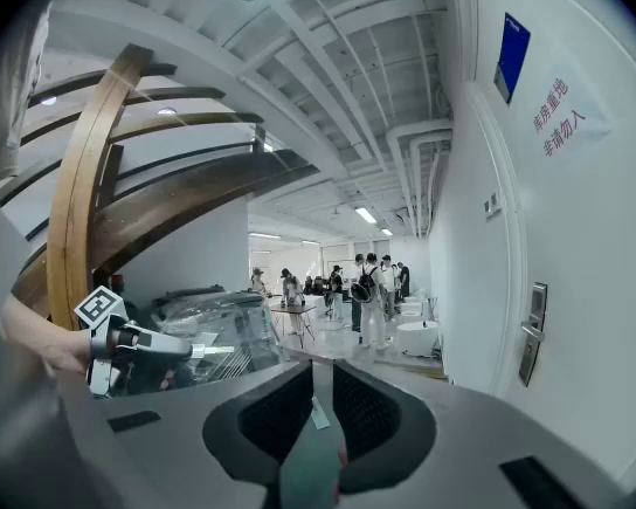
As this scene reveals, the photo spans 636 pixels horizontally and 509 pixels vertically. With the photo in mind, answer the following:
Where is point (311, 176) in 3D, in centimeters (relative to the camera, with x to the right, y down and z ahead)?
(-8.2, -98.0, 214.1)

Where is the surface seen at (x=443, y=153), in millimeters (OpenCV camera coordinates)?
(1105, -927, 1288)

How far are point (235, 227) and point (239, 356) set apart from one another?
2.100m

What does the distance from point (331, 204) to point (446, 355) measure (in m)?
3.242

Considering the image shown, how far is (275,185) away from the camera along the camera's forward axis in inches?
95.76

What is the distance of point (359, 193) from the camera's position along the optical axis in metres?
3.285

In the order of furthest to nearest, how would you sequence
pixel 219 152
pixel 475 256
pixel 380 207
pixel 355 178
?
pixel 380 207
pixel 219 152
pixel 355 178
pixel 475 256

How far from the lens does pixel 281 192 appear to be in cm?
253.9

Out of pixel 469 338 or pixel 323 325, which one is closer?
pixel 469 338

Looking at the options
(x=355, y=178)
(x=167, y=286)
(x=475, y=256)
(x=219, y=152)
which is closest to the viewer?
(x=475, y=256)

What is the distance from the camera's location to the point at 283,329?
389.1cm

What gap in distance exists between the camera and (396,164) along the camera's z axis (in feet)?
5.413

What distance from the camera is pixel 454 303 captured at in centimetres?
169.3

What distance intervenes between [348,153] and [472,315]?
2021 millimetres

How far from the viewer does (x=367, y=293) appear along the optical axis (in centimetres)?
274.5

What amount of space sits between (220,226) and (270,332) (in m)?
1.815

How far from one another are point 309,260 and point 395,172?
3114 millimetres

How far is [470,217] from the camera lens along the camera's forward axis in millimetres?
1033

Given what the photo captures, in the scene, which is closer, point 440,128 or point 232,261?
point 440,128

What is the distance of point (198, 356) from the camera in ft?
0.733

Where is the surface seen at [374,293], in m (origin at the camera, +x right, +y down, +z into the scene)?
(0.942, 0.632, 2.798)

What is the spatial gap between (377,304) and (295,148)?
254.2cm

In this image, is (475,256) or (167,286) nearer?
(475,256)
